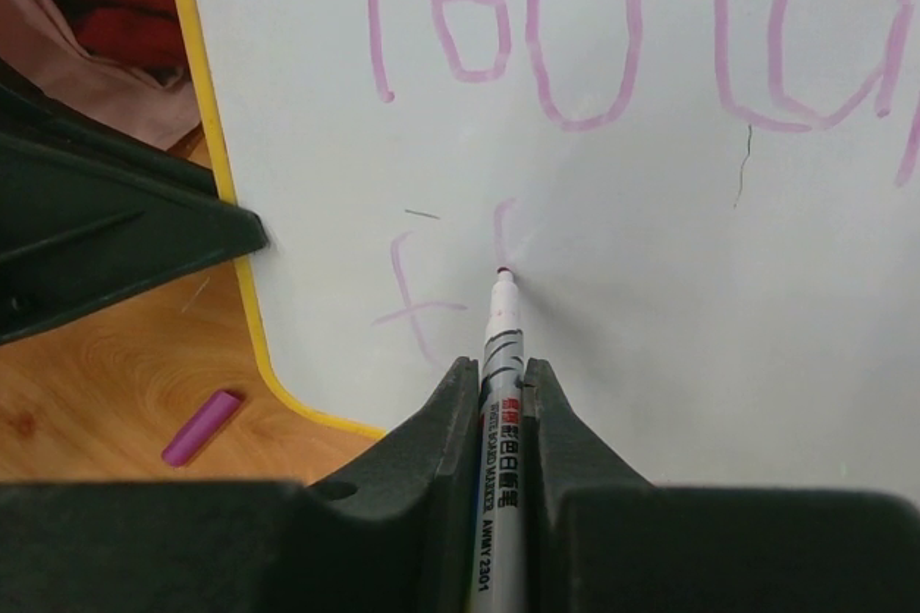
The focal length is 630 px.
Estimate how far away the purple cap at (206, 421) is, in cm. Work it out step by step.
Actual size ≈ 4.2 cm
Edges: (167, 463), (233, 394)
Size in the image = √((233 − 167)² + (463 − 394)²) = 95 px
Depth = focal length × actual size / size in the image = 630 × 4.2 / 95 = 27.9 cm
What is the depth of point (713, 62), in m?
0.148
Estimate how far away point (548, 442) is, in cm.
9.4
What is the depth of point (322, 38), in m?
0.169
